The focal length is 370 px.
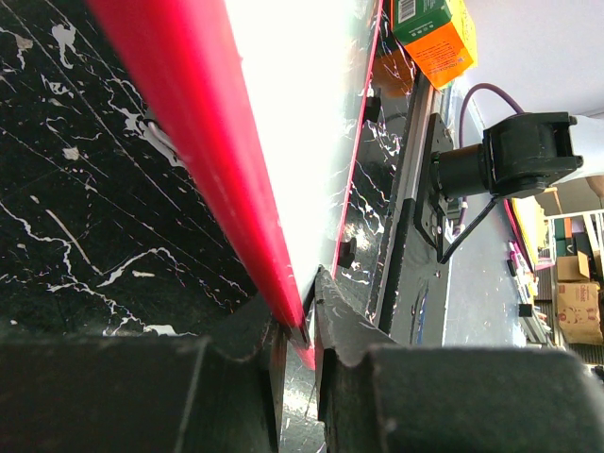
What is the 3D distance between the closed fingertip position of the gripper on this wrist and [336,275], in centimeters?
16.2

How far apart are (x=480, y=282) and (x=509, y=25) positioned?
1.390 ft

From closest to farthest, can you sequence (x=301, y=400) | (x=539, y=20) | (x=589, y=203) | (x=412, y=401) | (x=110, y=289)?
(x=412, y=401) → (x=110, y=289) → (x=301, y=400) → (x=539, y=20) → (x=589, y=203)

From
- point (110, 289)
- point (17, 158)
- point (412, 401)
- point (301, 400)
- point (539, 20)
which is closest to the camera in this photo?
point (412, 401)

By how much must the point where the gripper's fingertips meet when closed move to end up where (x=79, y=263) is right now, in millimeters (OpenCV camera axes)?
(-97, -4, 12)

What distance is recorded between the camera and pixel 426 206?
17.27 inches

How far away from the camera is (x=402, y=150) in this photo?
44.1cm

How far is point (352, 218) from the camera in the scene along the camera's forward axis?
338 mm

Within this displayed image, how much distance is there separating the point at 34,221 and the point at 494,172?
1.392 feet

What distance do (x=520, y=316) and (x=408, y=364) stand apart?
0.87 metres

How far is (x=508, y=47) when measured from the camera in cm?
62.7

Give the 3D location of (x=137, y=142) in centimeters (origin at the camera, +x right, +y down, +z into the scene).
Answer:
(-8.6, -4.5, 19.0)

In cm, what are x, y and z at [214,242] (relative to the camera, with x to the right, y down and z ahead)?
(-5.3, 0.7, 21.9)

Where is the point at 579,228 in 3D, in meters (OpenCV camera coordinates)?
(2.279, -0.009, 2.998)

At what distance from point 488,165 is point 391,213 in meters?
0.13

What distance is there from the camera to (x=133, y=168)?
186mm

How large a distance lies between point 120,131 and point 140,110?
17mm

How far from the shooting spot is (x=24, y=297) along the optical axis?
14.5 centimetres

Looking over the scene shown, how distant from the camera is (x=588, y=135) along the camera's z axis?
381 mm

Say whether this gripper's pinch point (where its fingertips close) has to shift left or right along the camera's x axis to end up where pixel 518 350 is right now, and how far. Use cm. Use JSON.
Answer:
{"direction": "right", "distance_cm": 2.3}

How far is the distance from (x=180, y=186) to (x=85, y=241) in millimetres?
59

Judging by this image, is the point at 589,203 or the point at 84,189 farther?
the point at 589,203

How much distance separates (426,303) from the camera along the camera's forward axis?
1.400ft

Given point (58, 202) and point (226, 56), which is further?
point (58, 202)

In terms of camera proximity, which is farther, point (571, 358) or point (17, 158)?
point (17, 158)

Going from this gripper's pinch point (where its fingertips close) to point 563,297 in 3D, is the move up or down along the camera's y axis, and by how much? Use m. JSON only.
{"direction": "down", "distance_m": 0.523}

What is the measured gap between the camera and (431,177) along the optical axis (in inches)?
18.06
